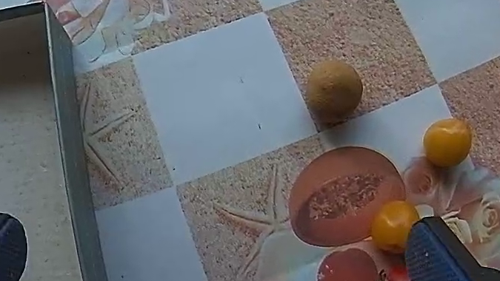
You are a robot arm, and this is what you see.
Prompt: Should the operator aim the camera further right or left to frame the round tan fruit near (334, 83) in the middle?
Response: right

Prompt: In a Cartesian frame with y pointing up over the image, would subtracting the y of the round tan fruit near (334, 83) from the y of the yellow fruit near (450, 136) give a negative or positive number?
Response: negative

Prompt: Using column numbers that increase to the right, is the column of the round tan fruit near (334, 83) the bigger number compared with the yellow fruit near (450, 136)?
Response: no

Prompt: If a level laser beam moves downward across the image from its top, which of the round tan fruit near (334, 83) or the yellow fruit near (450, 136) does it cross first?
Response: the round tan fruit

